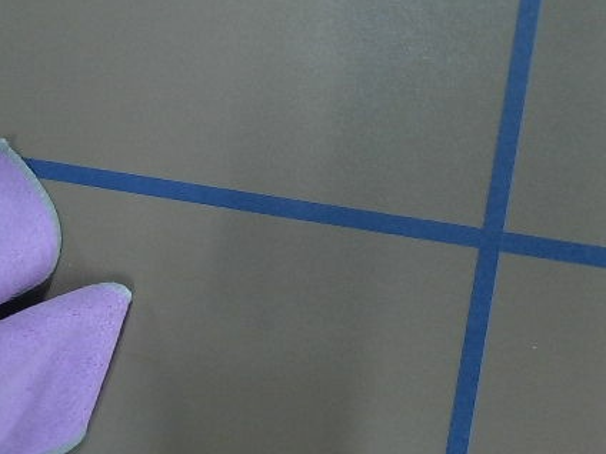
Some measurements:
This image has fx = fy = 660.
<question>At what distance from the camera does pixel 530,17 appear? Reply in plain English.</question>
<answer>Approximately 34.7cm.</answer>
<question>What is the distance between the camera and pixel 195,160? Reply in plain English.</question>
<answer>I'd say 34.8cm.</answer>
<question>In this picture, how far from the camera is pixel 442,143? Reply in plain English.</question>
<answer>Pixel 442,143 sits about 34.0cm away.</answer>
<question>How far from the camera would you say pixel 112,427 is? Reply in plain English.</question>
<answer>Estimated at 32.9cm.</answer>
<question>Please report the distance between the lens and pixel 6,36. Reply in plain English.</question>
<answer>Maybe 36.9cm.</answer>
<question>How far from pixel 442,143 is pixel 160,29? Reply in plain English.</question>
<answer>The distance is about 16.2cm.</answer>
